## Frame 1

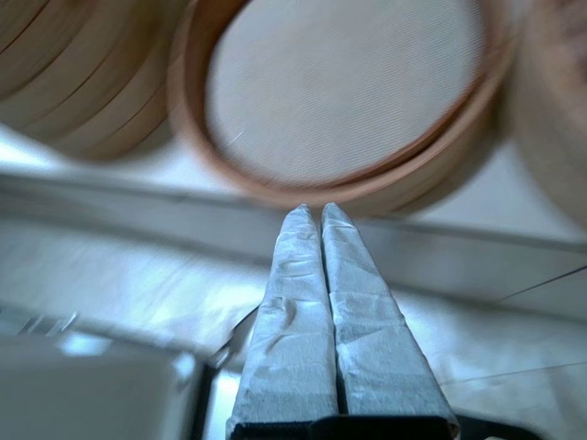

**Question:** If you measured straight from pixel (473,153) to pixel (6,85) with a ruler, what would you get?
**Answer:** 38.2 cm

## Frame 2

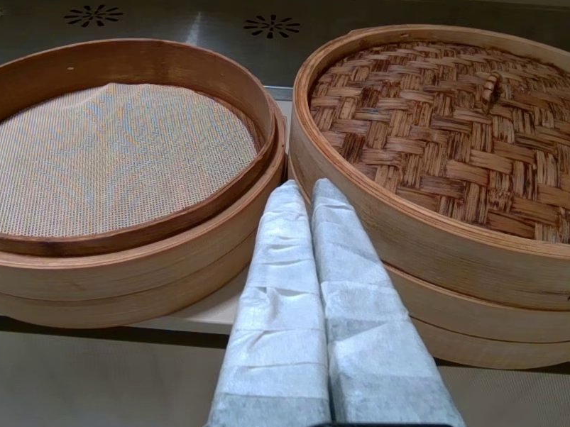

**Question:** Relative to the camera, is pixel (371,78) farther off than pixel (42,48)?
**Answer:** nope

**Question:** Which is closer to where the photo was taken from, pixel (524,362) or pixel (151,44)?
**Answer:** pixel (524,362)

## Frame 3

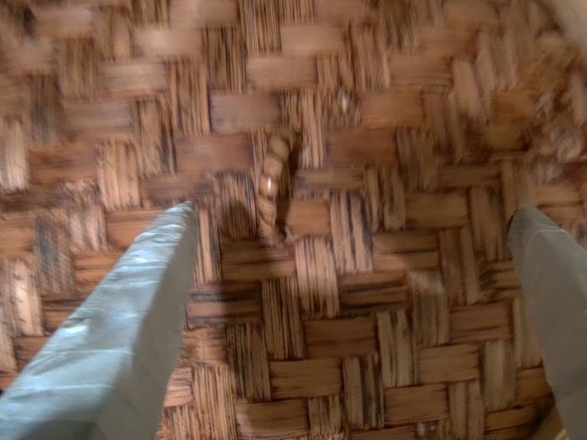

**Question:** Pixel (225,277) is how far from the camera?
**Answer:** 15.7 cm

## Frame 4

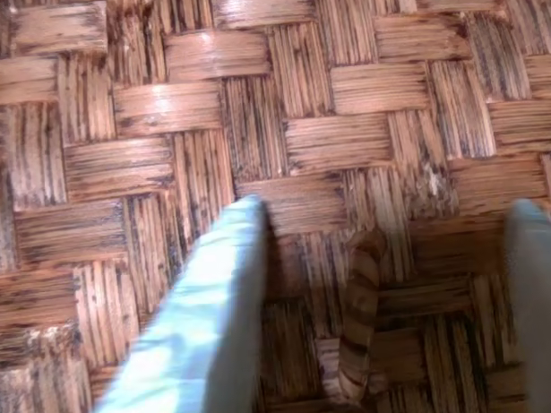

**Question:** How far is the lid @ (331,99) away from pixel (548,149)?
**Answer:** 5.7 cm

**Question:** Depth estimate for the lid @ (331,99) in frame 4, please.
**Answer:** 14.4 cm

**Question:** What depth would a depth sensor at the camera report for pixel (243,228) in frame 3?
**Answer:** 15.8 cm

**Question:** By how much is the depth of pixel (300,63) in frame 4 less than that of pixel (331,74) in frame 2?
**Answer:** 21.6 cm

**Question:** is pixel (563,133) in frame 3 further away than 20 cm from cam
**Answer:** nope

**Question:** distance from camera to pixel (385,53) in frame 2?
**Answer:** 38.9 cm

